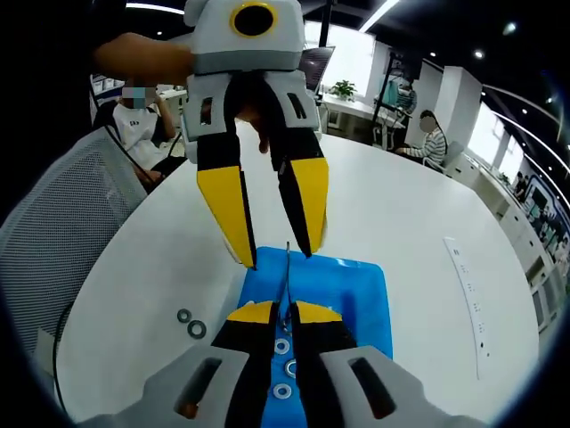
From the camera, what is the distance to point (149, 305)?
14.4cm

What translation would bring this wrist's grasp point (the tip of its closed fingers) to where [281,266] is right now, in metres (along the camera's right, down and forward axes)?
(-0.008, -0.018, 0.043)

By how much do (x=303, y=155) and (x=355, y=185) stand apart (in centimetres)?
31.2

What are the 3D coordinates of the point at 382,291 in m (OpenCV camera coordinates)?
(0.085, 0.065, 0.142)

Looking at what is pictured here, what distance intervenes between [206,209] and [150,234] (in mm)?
92

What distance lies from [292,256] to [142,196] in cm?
29.1

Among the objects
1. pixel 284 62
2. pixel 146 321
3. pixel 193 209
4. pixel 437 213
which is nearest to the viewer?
pixel 284 62

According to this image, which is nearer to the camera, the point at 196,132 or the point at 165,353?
the point at 196,132

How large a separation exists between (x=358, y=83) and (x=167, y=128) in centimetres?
381.2

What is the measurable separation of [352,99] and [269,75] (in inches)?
123.63

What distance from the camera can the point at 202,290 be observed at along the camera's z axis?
17.4 cm

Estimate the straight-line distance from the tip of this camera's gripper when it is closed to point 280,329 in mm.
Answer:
49

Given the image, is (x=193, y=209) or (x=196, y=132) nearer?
(x=196, y=132)

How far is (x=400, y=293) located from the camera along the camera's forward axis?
19.5cm

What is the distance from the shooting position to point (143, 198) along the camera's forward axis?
0.267 meters

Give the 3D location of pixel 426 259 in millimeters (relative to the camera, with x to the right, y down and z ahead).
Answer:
(229, 69, 240)

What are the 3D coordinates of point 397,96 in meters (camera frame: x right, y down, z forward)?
(0.997, -1.084, 1.206)

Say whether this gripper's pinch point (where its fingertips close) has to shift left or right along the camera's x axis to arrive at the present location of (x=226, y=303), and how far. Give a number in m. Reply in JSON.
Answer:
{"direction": "left", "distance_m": 0.064}

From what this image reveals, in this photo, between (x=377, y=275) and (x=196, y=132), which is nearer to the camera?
(x=196, y=132)

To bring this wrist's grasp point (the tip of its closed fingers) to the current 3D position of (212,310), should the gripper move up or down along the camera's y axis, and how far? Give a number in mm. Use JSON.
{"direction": "down", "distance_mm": 30}

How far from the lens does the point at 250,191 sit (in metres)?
0.309

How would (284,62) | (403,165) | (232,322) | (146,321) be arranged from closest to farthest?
(232,322) < (284,62) < (146,321) < (403,165)

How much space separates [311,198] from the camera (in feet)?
0.307

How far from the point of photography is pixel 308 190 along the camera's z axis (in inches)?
3.69

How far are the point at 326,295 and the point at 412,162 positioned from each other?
26.81 inches

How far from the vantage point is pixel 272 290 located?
182mm

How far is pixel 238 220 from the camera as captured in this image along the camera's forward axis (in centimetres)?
7.9
